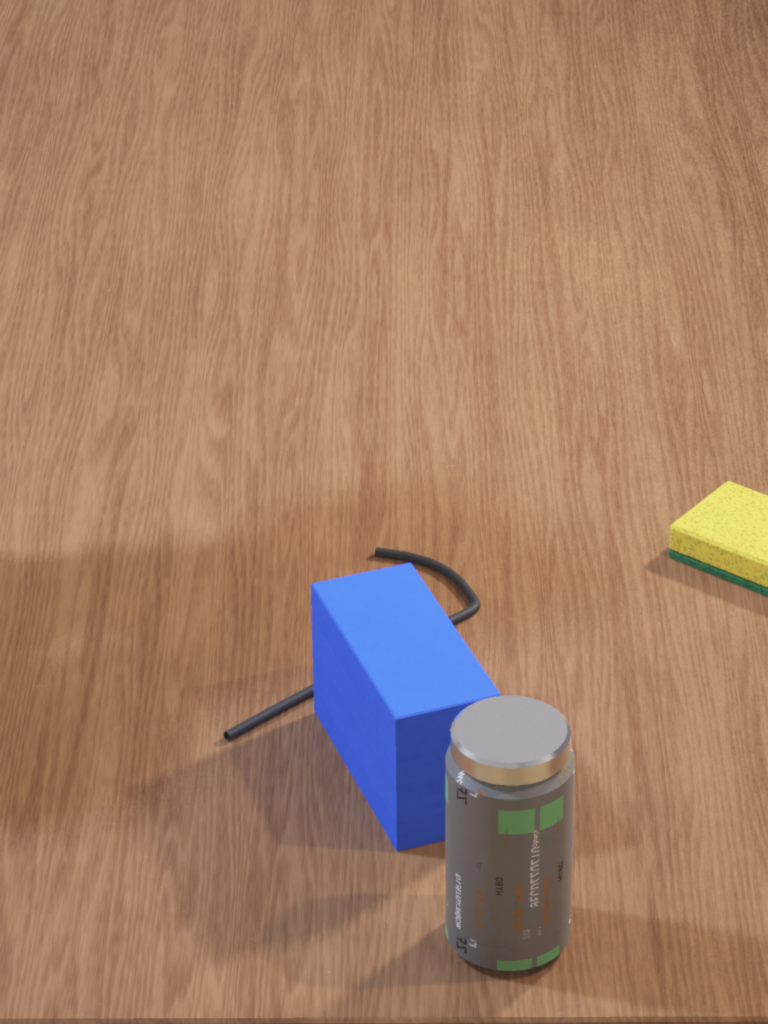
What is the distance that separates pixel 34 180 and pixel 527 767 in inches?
40.55

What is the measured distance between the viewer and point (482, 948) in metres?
1.615

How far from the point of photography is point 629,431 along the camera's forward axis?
6.880 feet

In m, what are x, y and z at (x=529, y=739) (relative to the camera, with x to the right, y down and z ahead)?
(0.075, 0.117, 1.567)

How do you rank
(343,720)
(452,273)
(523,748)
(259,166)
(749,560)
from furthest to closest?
(259,166)
(452,273)
(749,560)
(343,720)
(523,748)

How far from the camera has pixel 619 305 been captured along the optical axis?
7.378 ft

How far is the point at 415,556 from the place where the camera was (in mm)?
1957

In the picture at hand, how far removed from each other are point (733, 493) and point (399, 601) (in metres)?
0.318

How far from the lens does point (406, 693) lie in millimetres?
1682

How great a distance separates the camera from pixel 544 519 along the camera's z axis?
200.4cm

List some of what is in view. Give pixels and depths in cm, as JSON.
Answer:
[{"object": "jar", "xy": [509, 833], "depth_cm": 156.9}]

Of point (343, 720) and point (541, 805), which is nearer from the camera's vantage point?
point (541, 805)

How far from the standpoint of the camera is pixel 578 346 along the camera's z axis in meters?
2.198

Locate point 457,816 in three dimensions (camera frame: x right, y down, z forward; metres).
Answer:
(0.038, 0.158, 1.582)

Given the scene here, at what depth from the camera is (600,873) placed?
169.6 centimetres

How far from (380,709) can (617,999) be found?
20.9 cm

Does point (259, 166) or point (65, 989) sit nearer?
point (65, 989)

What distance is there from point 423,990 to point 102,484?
0.551 metres
